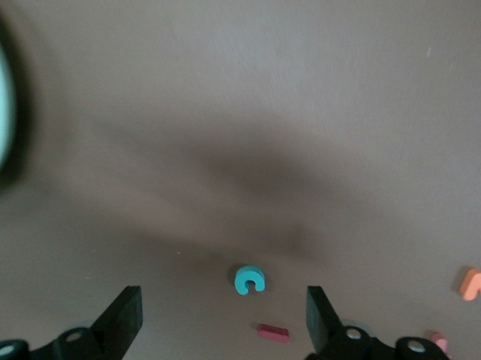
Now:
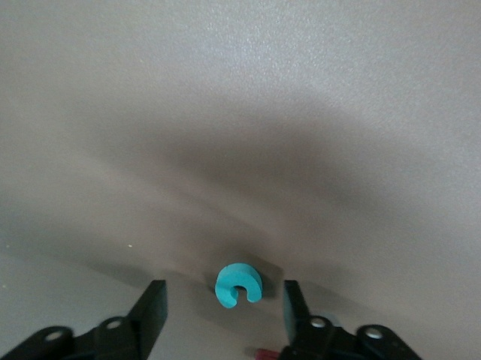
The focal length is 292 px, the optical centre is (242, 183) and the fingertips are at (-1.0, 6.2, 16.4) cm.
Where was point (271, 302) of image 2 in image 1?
[270, 291]
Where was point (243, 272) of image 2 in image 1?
[252, 271]
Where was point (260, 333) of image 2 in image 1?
[262, 312]
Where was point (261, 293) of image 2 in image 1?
[264, 285]
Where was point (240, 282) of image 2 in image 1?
[250, 278]
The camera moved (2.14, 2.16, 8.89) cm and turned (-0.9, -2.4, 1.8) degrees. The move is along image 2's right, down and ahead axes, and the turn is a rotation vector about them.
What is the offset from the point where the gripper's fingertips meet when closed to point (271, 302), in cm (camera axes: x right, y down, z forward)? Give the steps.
Match in image 1: (270, 291)
Lens distortion: small
Without the rotation = (270, 291) rotated by (0.9, 2.4, -1.8) degrees = (286, 285)
Disparity in y = 285 - 302 = -17 px
Pixels from centre = 285 - 183 = 102 px
Depth = (focal length * move down - pixels from centre * move ahead) / disparity = (292 * 2.16 - 102 * 8.89) / (-17) = (630.72 - 906.78) / (-17) = -276.06 / (-17) = 16.2 cm
Right of the camera = (x - centre x) * depth / focal length = (271 - 242) * 16.2 / 292 = 1.6 cm
Down from the camera = (y - centre y) * depth / focal length = (302 - 183) * 16.2 / 292 = 6.6 cm
From the fingertips = (right, down, depth) - fingertips = (1.6, 6.6, 16.2) - (-1.0, 6.2, 16.4) = (2.6, 0.4, -0.2) cm
Between the fingers? maybe
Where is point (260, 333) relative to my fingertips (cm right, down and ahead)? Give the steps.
Match in image 1: (262, 312)
Lens distortion: small
Without the rotation = (262, 312) rotated by (0.9, 2.4, -1.8) degrees = (278, 306)
Disparity in y = 306 - 333 = -27 px
Pixels from centre = 306 - 183 = 123 px
Depth = (focal length * move down - pixels from centre * move ahead) / disparity = (292 * 2.16 - 123 * 8.89) / (-27) = (630.72 - 1093.47) / (-27) = -462.75 / (-27) = 17.1 cm
Right of the camera = (x - centre x) * depth / focal length = (260 - 242) * 17.1 / 292 = 1.1 cm
Down from the camera = (y - centre y) * depth / focal length = (333 - 183) * 17.1 / 292 = 8.8 cm
From the fingertips = (right, down, depth) - fingertips = (1.1, 8.8, 17.1) - (-1.0, 6.2, 16.4) = (2.1, 2.6, 0.7) cm
Between the fingers? no
